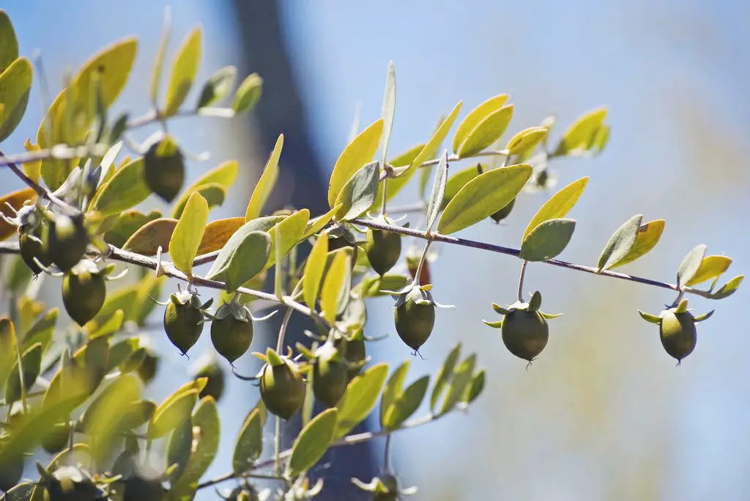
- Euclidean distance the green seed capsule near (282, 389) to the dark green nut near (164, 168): 7.5 centimeters
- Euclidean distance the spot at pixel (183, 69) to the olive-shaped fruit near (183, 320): 10.3 centimeters
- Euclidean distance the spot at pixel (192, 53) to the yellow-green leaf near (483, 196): 11.8 centimeters
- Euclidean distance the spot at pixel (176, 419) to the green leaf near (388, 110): 11.3 centimeters
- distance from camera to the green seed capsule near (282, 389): 33.1 centimeters
